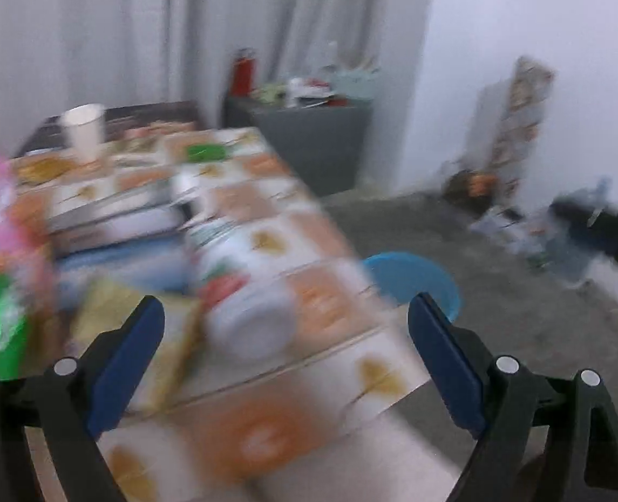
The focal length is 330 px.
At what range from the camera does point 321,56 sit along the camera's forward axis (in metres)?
1.242

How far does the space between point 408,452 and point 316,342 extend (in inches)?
4.88

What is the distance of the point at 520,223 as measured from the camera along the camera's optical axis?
1.304 m

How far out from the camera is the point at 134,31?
80.0 centimetres

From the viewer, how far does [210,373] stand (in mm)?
228

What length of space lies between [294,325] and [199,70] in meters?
1.123

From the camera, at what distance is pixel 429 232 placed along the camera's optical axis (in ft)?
4.367

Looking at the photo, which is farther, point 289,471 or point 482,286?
point 482,286

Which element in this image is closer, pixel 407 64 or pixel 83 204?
pixel 83 204

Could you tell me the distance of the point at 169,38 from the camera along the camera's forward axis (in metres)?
0.859

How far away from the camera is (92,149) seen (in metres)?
0.446

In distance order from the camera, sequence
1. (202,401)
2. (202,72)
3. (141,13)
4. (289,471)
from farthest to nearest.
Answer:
(202,72), (141,13), (202,401), (289,471)

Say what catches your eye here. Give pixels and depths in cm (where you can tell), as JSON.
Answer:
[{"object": "pink wrapper", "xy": [5, 212]}, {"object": "white jar", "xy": [244, 293], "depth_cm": 21.0}, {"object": "paper cup", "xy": [85, 132], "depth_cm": 41.4}, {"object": "table", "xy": [263, 439], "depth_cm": 19.5}]

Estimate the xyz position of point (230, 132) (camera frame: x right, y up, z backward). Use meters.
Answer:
(-0.150, 0.227, -0.598)

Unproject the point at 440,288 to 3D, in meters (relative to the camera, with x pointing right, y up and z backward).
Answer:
(0.325, -0.098, -0.775)

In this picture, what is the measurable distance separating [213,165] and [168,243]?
0.840 feet

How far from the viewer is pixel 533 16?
1055mm

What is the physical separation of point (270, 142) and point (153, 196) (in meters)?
0.903
